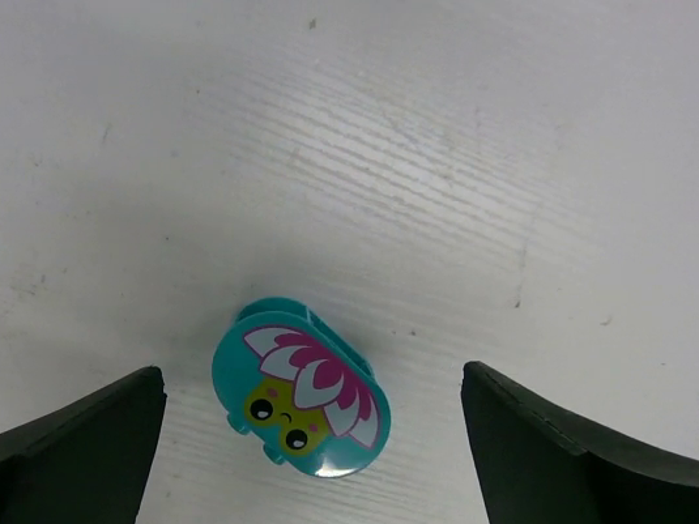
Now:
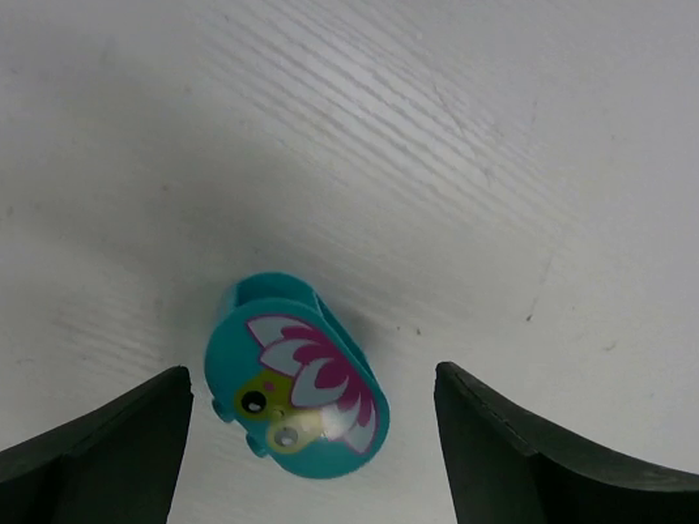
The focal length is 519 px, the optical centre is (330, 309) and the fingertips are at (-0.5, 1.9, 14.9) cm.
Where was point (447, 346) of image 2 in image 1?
[444, 343]
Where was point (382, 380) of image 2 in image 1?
[382, 380]
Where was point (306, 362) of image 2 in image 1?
[302, 366]
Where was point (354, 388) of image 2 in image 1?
[351, 385]
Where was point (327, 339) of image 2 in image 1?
[317, 342]
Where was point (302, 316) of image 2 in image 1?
[291, 324]
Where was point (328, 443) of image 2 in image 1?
[336, 440]
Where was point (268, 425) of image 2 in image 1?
[278, 430]
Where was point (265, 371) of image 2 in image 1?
[267, 379]
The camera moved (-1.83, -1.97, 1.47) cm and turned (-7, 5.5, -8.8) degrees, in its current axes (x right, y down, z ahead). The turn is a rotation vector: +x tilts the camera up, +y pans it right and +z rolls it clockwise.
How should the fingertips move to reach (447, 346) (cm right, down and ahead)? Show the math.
Match in image 1: (444, 343)
Lens distortion: small
With the camera's turn undone = (444, 343) rotated by (7, -5.5, 8.8) degrees = (391, 293)
Shift in x = 391 - 447 = -56 px
Pixels from centre = 391 - 330 = 61 px
Depth = (focal length * move right - pixels from centre * move ahead) / shift = (519 * (-1.83) - 61 * 1.47) / (-56) = (-949.77 - 89.67) / (-56) = -1039.44 / (-56) = 18.6 cm
Right of the camera = (x - centre x) * depth / focal length = (447 - 330) * 18.6 / 519 = 4.2 cm
Down from the camera = (y - centre y) * depth / focal length = (346 - 309) * 18.6 / 519 = 1.3 cm
Offset = (right, down, depth) - fingertips = (4.2, 1.3, 18.6) - (-0.5, 1.9, 14.9) = (4.7, -0.6, 3.7) cm
Between the fingers? no
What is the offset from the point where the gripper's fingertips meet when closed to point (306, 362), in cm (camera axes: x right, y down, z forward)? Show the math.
Match in image 1: (302, 366)
Lens distortion: small
With the camera's turn undone = (302, 366) rotated by (7, -5.5, 8.8) degrees = (248, 294)
Shift in y = 294 - 362 = -68 px
Pixels from centre = 294 - 309 = -15 px
Depth = (focal length * move down - pixels from centre * move ahead) / shift = (519 * (-1.97) - (-15) * 1.47) / (-68) = (-1022.43 - (-22.05)) / (-68) = -1000.38 / (-68) = 14.7 cm
Right of the camera = (x - centre x) * depth / focal length = (306 - 330) * 14.7 / 519 = -0.7 cm
Down from the camera = (y - centre y) * depth / focal length = (362 - 309) * 14.7 / 519 = 1.5 cm
Offset = (right, down, depth) - fingertips = (-0.7, 1.5, 14.7) - (-0.5, 1.9, 14.9) = (-0.2, -0.4, -0.2) cm
Between the fingers? yes
